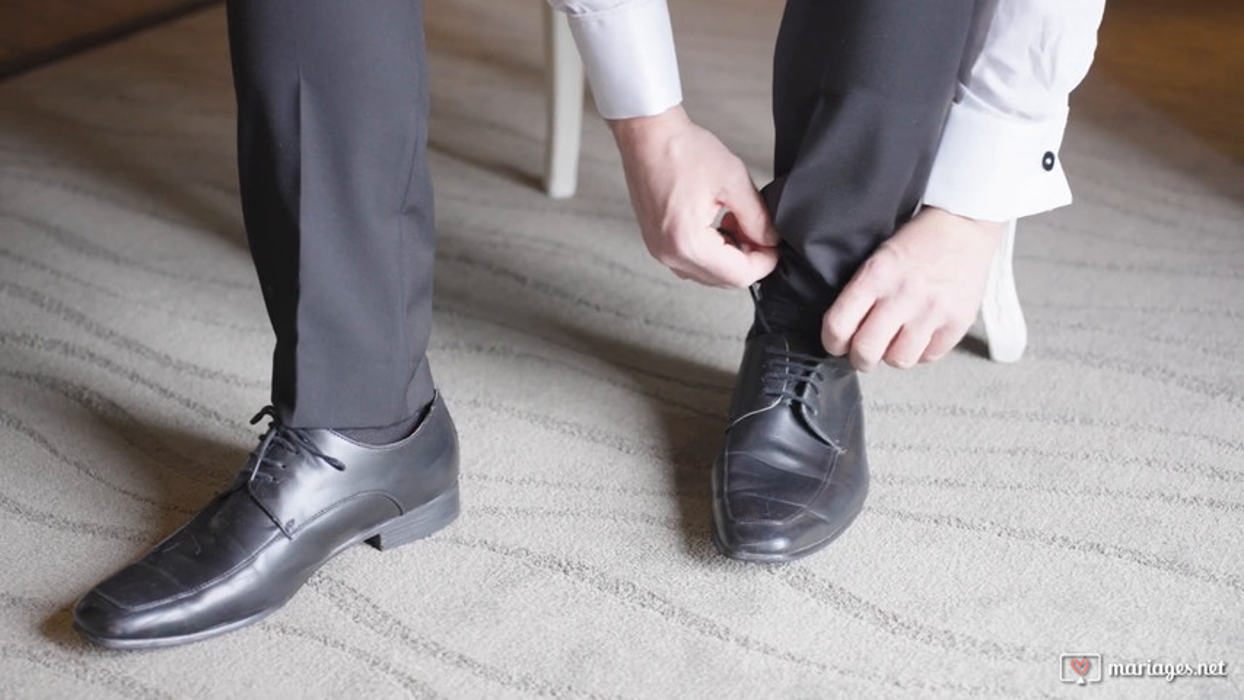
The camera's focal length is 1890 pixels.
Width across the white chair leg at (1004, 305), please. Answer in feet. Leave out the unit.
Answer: 0.1
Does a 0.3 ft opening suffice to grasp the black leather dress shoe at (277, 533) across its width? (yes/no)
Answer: no
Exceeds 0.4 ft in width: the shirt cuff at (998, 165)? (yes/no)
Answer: no
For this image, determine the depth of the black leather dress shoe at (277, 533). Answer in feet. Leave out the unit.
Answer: 3.8
